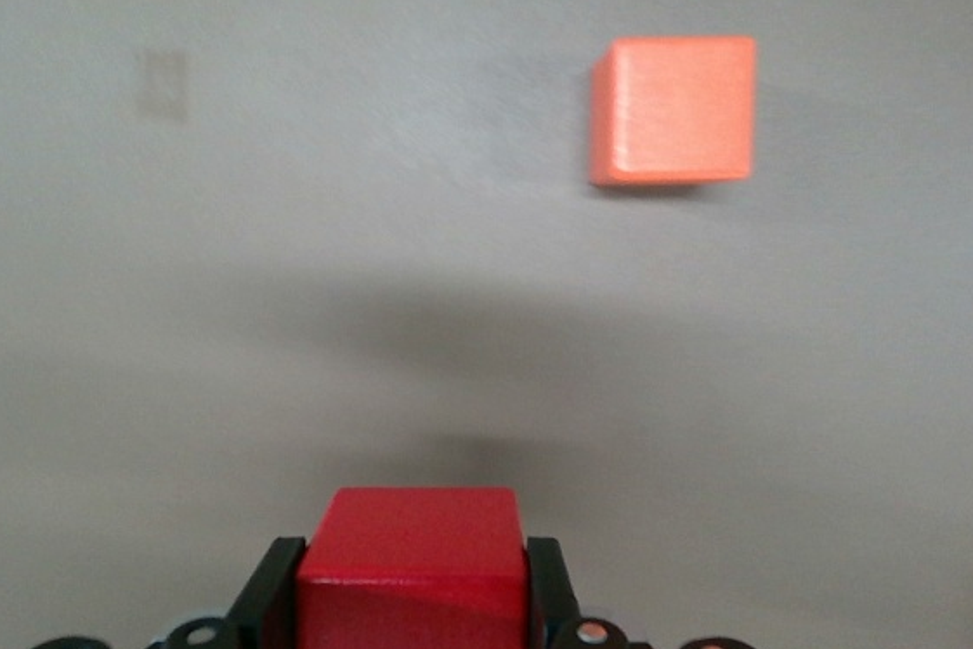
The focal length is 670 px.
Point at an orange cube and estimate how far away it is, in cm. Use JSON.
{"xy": [672, 96], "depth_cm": 23.9}
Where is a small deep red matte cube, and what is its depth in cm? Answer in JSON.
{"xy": [413, 573], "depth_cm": 13.9}
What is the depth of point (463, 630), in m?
0.139
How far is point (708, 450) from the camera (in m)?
0.308
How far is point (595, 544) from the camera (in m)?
0.317
